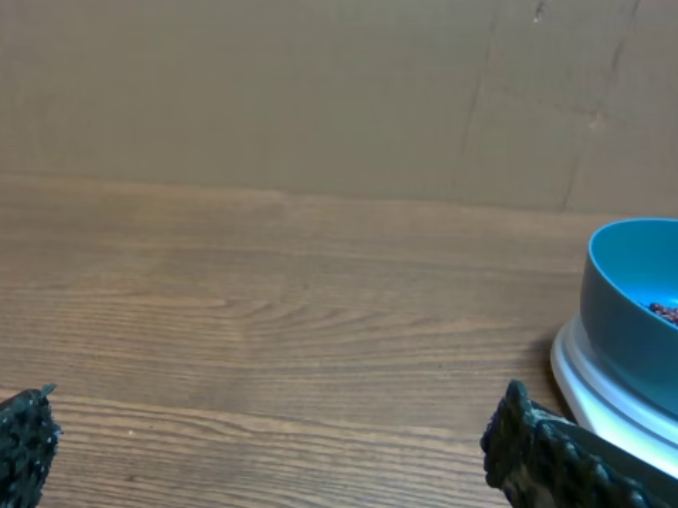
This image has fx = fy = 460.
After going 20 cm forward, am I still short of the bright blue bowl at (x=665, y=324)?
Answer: No
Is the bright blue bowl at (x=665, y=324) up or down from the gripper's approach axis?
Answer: Down
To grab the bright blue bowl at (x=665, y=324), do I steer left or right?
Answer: right
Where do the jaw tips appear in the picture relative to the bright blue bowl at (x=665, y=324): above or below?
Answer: Below
